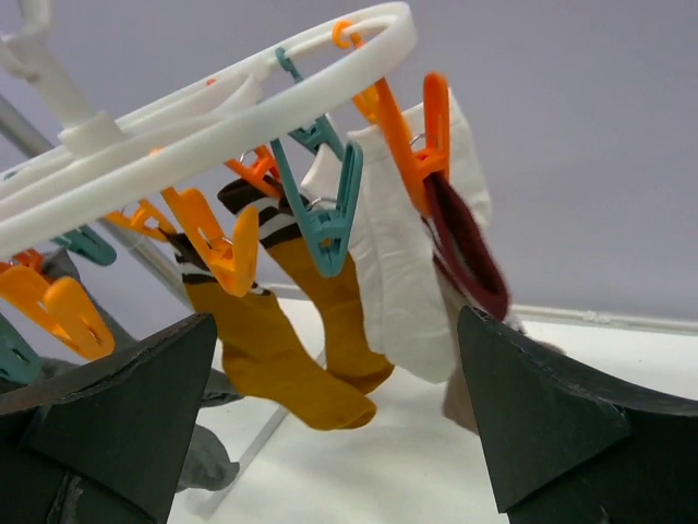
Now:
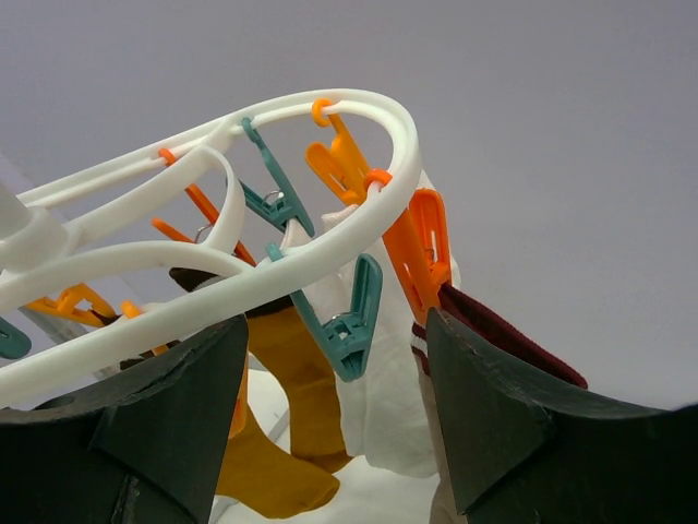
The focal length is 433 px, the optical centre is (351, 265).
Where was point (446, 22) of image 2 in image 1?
out of view
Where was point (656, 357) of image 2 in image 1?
[677, 254]
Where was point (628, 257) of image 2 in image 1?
[640, 149]
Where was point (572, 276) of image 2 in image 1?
[586, 177]
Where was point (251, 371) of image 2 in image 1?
[294, 307]
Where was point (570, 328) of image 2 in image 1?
[590, 232]
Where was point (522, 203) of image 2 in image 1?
[531, 105]
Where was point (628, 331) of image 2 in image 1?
[647, 229]
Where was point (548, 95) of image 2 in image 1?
out of view
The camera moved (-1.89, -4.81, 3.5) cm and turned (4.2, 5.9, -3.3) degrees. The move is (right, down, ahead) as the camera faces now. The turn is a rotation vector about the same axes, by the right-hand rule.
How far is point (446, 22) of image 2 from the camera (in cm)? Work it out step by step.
Same point in image 1: out of view, so can't triangulate
Estimated depth ≈ 27.1 cm
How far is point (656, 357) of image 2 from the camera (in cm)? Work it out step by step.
Same point in image 1: (677, 254)
Lens distortion: small
With the camera's turn undone = (677, 254) rotated by (-4.2, -5.9, 3.3) degrees = (612, 302)
Shift in y = 302 - 357 = -55 px
Pixels from centre = 302 - 265 = 37 px
Depth = (focal length * move down - pixels from centre * move ahead) / shift = (433 * (-4.81) - 37 * 3.5) / (-55) = (-2082.73 - 129.5) / (-55) = -2212.23 / (-55) = 40.2 cm
